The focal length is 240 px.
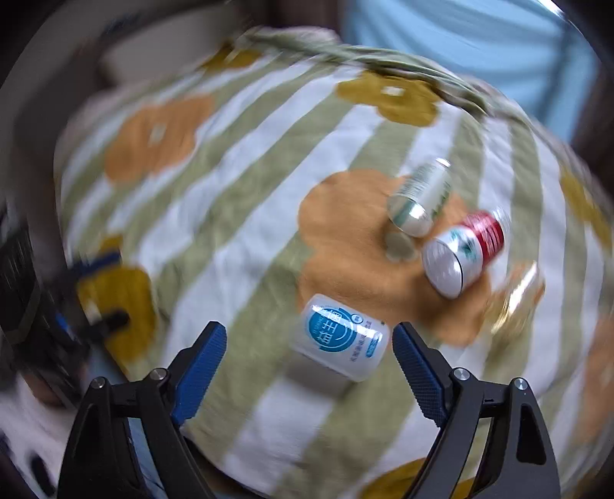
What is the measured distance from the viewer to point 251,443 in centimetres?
17.3

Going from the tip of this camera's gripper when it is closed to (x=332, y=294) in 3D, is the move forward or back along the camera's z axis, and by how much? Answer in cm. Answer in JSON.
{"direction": "forward", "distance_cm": 9.8}

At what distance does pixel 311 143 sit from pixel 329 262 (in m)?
0.19

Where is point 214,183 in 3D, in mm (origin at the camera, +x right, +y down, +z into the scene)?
(-135, -112, 309)

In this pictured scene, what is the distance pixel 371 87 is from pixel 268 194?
0.34 meters

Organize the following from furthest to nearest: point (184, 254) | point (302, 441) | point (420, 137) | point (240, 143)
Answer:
point (240, 143) → point (420, 137) → point (184, 254) → point (302, 441)

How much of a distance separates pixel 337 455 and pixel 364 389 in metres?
0.07

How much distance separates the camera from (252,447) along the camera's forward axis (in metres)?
0.17

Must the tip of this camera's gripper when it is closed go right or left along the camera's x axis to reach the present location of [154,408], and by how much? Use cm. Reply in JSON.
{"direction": "left", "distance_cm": 4.8}

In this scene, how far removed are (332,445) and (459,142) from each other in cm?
46.7

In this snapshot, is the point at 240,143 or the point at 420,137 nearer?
the point at 420,137

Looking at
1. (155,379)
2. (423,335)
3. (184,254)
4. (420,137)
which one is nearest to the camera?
(155,379)

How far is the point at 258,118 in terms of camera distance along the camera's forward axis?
35.3 cm

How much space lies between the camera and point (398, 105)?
0.35 m

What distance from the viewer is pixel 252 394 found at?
194mm

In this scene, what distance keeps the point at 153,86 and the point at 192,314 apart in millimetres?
687

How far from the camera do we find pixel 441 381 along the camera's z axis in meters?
0.07

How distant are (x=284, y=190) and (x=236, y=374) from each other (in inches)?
8.58

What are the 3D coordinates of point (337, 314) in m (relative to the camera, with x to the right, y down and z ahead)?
(0.020, 0.036, 0.156)

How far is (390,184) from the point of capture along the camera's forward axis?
27.1cm

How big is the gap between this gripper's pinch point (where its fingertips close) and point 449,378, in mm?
81

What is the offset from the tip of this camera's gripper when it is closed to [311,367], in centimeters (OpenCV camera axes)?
(0.2, 6.2, 7.4)

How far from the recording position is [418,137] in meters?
0.30

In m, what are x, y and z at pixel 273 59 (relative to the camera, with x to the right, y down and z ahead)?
(-0.088, -0.521, 0.438)

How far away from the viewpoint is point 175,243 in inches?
10.91

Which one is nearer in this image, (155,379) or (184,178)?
(155,379)

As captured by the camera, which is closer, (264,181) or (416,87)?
(264,181)
